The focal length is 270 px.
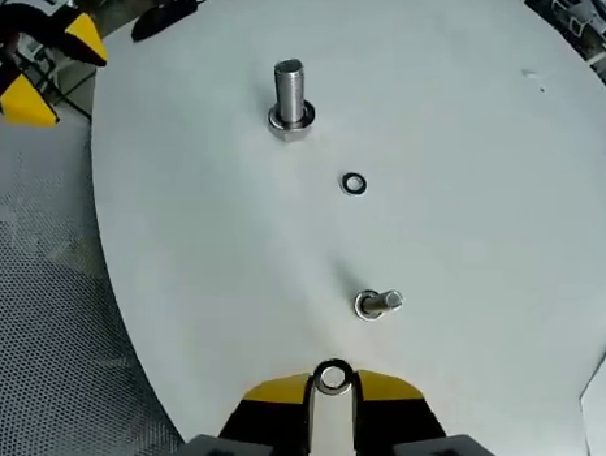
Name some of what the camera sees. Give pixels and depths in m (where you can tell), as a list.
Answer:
- small metal washer (332, 377): 0.118 m
- slim threaded stud (373, 302)
- large round white table (485, 112): 0.236 m
- thicker threaded stud (289, 97): 0.176 m

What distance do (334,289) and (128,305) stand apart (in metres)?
0.16

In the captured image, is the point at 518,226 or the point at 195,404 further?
the point at 518,226

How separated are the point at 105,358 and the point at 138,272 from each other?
8.5 cm

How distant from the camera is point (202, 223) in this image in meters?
0.20

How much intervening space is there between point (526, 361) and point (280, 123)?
0.941 feet

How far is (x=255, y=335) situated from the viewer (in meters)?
0.17

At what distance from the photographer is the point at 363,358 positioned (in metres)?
0.16

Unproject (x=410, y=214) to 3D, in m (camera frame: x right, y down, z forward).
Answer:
(0.080, -0.011, 0.196)

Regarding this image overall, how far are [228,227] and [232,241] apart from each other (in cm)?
1.1

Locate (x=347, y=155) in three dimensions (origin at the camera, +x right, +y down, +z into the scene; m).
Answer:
(0.035, -0.058, 0.212)

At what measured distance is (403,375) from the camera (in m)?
0.16

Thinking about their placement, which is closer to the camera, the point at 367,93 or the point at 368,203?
the point at 368,203

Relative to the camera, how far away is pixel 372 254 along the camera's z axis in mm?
187

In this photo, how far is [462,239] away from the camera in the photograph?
0.19 m

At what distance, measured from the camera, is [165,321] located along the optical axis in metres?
0.17

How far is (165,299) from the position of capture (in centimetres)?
17.8

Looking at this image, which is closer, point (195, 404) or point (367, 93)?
point (195, 404)
